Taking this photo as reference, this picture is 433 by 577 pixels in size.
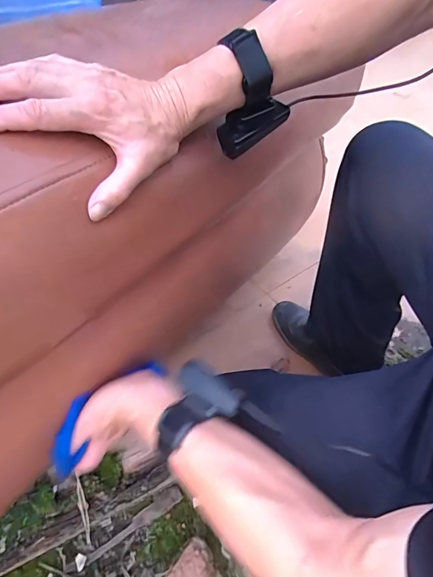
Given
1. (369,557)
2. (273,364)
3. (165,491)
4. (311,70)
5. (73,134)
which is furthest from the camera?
(273,364)

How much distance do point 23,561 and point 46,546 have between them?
0.033 metres

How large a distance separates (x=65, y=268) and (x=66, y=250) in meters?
0.015

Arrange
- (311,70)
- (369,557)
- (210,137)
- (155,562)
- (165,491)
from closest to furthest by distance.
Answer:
1. (369,557)
2. (311,70)
3. (210,137)
4. (155,562)
5. (165,491)

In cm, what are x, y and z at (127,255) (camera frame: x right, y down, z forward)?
(-8.5, -3.1, 34.1)

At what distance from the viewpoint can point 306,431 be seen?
36.0 centimetres

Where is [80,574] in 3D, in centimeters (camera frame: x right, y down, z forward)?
(-20.0, 41.2, 53.1)

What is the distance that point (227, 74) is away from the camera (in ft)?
1.009

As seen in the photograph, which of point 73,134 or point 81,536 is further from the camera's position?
point 81,536

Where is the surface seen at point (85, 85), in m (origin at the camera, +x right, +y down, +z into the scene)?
(-0.104, -0.159, 0.278)

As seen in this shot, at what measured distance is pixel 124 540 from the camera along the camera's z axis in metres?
0.571

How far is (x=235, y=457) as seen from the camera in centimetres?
33.6

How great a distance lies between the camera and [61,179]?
0.272m

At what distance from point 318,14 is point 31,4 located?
78.0cm

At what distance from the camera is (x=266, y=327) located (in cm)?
89.0

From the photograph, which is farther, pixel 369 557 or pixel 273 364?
pixel 273 364

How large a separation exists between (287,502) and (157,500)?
0.391 meters

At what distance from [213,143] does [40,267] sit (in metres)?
0.220

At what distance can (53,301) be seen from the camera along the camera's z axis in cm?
29.6

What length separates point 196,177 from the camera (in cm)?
38.4

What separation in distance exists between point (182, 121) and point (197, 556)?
562 millimetres

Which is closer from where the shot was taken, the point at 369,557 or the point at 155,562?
the point at 369,557

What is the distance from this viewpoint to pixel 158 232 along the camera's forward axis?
0.364 m
